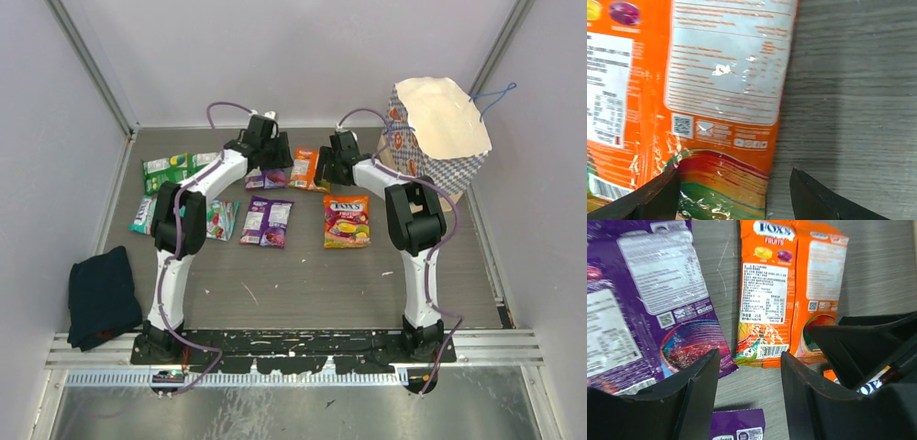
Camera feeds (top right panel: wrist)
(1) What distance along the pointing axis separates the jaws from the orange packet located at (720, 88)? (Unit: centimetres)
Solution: 2.3
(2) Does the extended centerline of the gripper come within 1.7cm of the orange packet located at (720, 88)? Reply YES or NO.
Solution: NO
